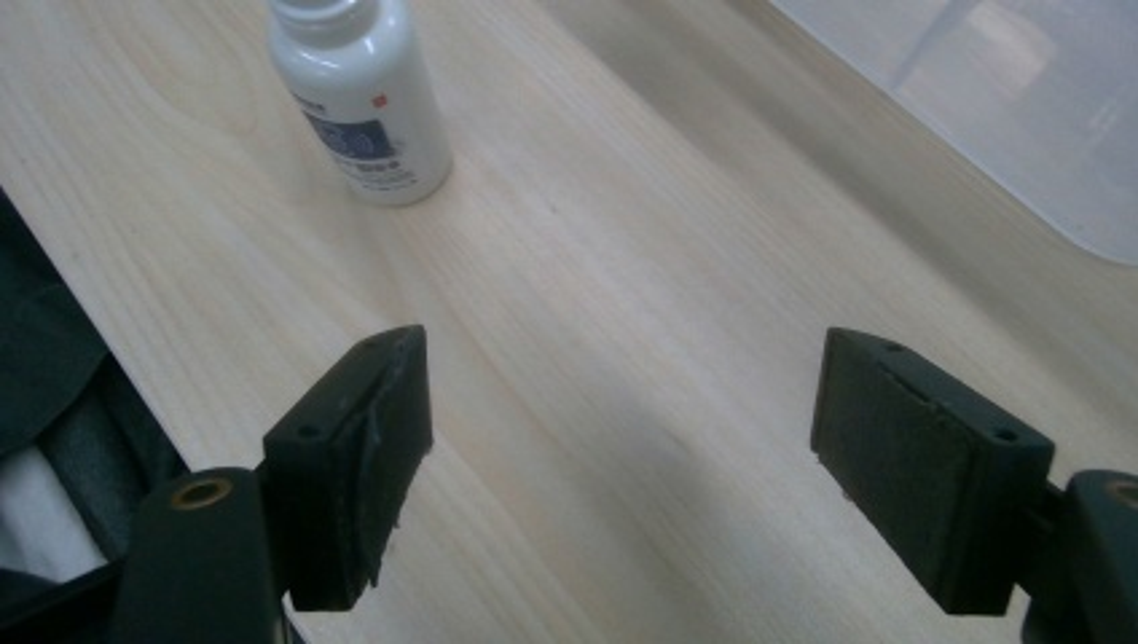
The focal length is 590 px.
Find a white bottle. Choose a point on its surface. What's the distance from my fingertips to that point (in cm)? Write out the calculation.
Where the fingertips would meet: at (614, 355), depth ≈ 11.2 cm
White bottle: at (350, 63), depth ≈ 11.6 cm
Forward = object depth − fingertip depth = 11.6 − 11.2 = 0.4 cm
Right of the fingertips ≈ -5.2 cm
Down from the fingertips ≈ -5.8 cm
Straight-line distance = √(forward² + right² + down²) = √(0.4² + (-5.2)² + (-5.8)²) = 7.8 cm
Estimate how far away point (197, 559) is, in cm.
5.4
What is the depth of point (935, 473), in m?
0.072
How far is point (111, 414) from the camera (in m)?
0.223
